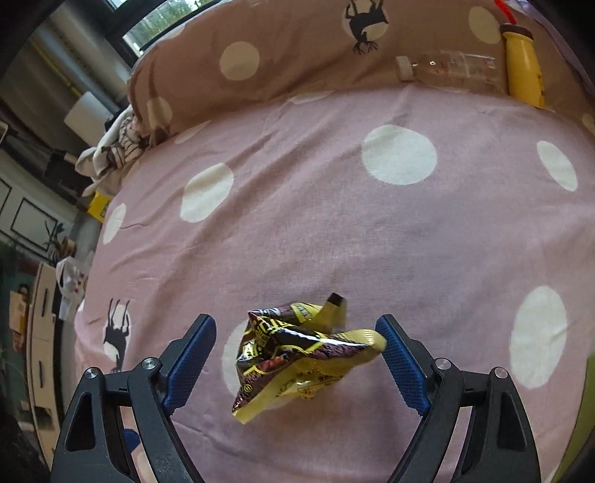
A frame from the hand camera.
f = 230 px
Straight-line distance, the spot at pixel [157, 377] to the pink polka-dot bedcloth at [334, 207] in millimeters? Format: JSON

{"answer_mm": 152}

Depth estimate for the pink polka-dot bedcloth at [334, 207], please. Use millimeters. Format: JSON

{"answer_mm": 166}

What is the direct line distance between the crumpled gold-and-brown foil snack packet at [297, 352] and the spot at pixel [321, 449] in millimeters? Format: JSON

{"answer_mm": 84}

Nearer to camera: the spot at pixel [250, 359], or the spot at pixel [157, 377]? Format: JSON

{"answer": "spot at pixel [157, 377]"}

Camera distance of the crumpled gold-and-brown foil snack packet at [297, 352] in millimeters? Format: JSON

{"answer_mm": 91}

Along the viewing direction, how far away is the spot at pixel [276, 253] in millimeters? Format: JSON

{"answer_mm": 168}

